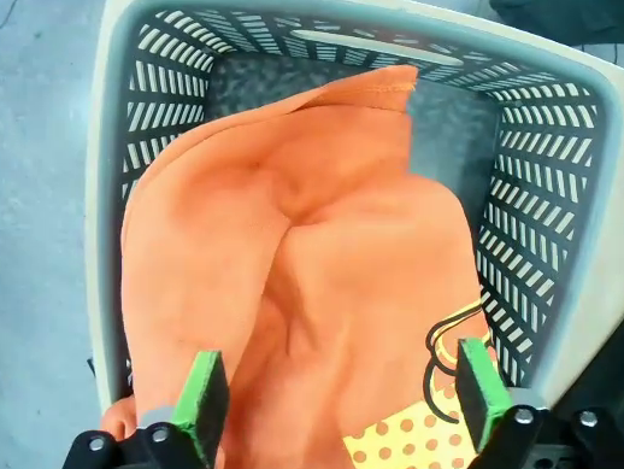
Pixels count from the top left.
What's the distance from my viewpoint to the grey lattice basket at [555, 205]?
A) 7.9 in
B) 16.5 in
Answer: A
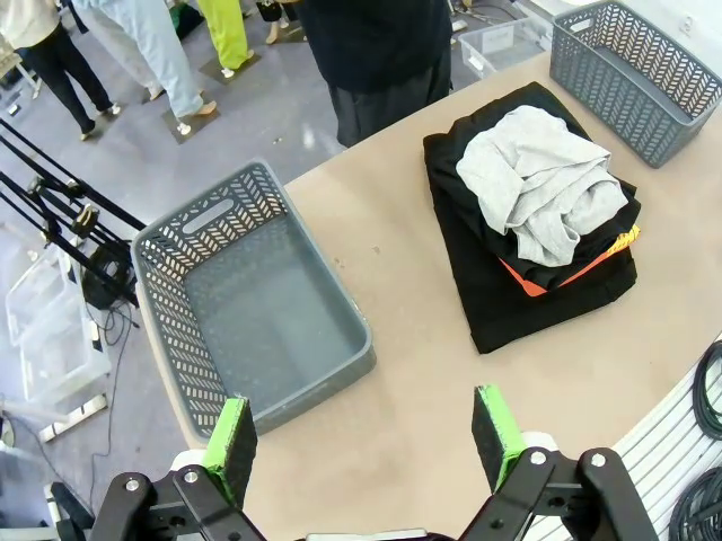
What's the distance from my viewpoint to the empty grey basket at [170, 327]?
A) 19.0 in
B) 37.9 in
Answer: A
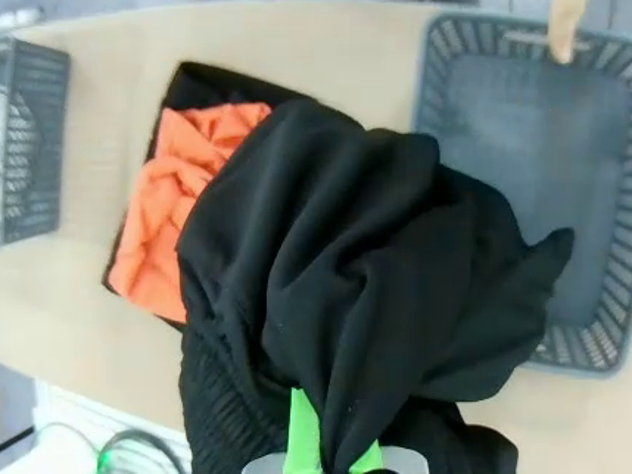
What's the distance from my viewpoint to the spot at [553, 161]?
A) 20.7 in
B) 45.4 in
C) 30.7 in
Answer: A
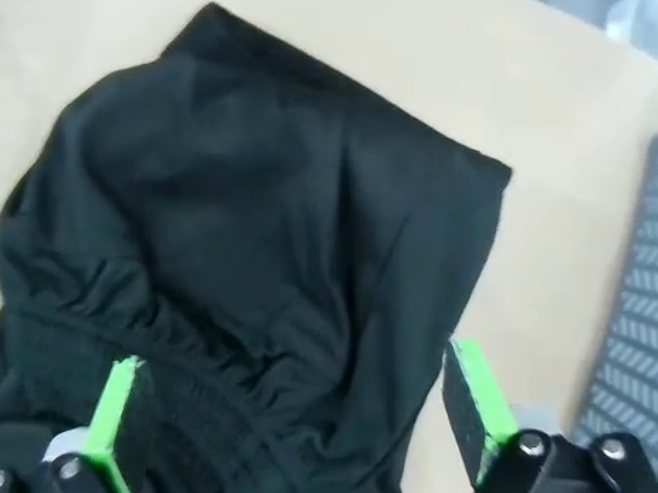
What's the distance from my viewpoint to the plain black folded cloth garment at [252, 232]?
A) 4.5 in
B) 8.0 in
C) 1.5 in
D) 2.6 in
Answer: B
